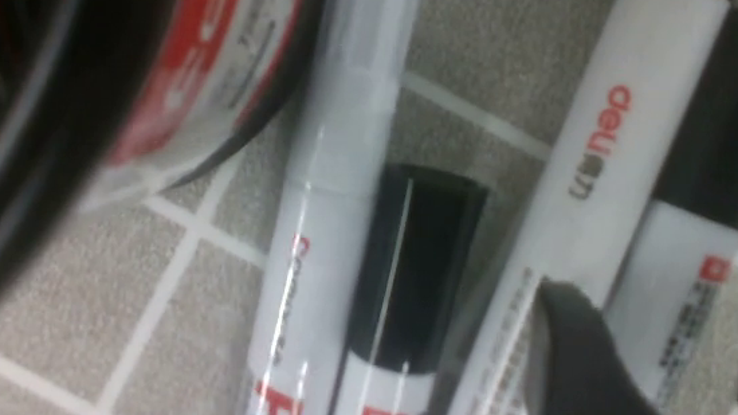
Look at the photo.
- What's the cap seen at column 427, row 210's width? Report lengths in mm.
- 15 mm.
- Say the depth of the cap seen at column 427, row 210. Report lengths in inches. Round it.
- 5 in.
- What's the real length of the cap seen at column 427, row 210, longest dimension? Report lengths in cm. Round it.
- 3 cm.
